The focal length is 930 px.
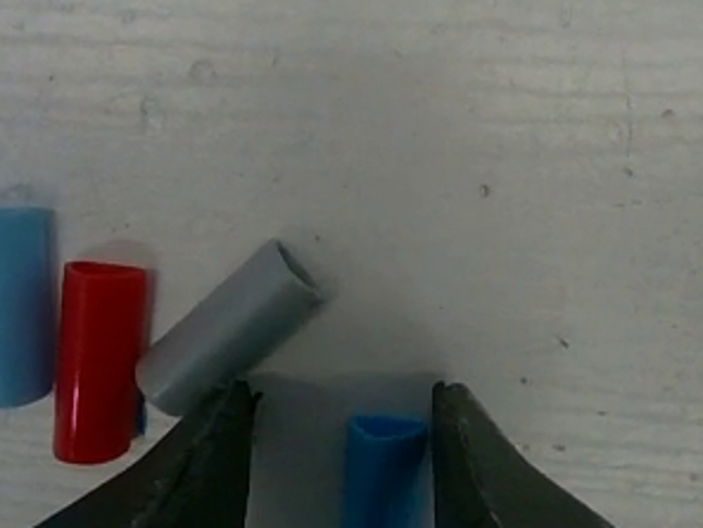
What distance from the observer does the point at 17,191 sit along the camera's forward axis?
5.87 inches

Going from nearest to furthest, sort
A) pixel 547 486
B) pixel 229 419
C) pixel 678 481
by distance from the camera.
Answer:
pixel 547 486 → pixel 229 419 → pixel 678 481

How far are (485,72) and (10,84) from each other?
74 millimetres

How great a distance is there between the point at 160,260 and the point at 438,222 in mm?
45

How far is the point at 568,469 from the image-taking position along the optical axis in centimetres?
15.2

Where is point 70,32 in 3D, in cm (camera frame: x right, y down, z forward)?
(-4.4, -3.6, 14.6)

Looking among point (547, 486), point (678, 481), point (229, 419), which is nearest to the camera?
point (547, 486)

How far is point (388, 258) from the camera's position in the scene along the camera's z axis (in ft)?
0.486

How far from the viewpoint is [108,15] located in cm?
14.5

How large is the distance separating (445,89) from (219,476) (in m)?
0.068

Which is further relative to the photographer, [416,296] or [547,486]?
[416,296]

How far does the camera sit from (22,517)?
15.6 centimetres

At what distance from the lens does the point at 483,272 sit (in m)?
0.148

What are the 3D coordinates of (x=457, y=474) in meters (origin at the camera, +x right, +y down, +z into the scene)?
(0.013, 0.025, 0.109)

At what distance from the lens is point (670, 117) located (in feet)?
0.471

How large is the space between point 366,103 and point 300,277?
2.9cm

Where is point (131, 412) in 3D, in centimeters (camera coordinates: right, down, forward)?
(-3.5, 2.4, 15.0)

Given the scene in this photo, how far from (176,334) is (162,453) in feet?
0.111

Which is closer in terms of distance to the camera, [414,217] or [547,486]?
[547,486]

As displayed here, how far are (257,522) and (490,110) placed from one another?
0.253 feet

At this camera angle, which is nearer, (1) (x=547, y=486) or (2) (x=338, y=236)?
(1) (x=547, y=486)

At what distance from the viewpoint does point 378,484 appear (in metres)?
0.144

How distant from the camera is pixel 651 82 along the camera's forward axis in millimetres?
143
